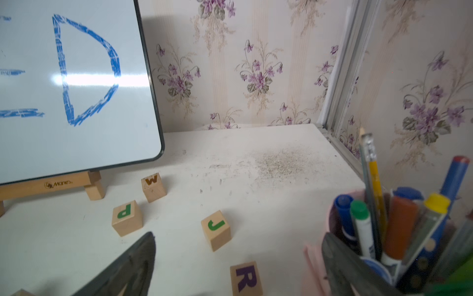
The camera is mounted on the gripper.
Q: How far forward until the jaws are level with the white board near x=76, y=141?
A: 18.0 centimetres
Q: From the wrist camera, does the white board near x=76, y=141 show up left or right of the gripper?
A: left
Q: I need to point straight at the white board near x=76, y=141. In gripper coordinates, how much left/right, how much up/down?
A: 26.4 centimetres left, 2.4 centimetres down
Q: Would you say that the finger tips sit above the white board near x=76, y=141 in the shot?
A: no
